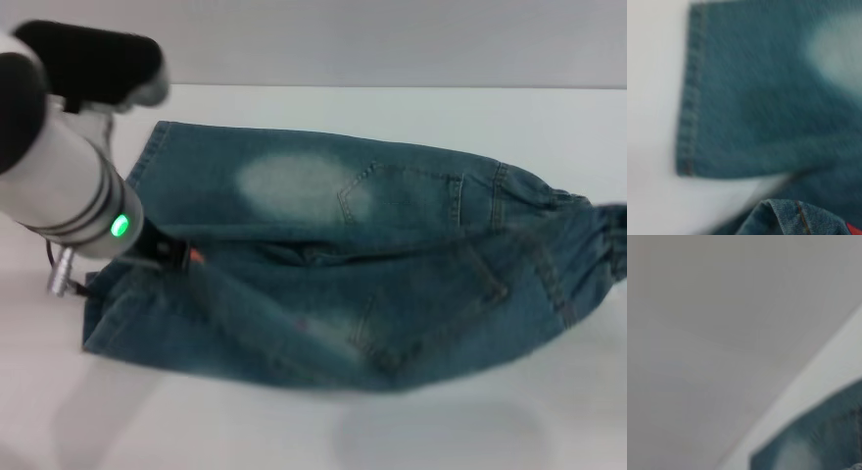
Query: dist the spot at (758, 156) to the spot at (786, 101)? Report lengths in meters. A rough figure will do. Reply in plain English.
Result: Straight line: 0.06 meters.
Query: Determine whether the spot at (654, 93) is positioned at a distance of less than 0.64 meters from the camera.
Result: yep
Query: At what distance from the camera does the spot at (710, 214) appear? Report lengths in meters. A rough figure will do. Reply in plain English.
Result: It's about 0.25 meters away.
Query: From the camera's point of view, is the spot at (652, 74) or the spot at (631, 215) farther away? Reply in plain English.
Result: The spot at (652, 74) is more distant.
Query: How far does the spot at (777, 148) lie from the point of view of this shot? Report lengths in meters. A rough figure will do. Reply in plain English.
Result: Estimated at 0.27 meters.
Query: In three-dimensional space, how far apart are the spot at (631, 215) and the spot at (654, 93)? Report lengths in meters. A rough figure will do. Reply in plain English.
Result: It's about 0.11 meters.
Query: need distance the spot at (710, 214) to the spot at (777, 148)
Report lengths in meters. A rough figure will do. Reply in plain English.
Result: Roughly 0.08 meters in a straight line.
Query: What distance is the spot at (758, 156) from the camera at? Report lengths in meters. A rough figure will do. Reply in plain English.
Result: Looks like 0.26 meters.
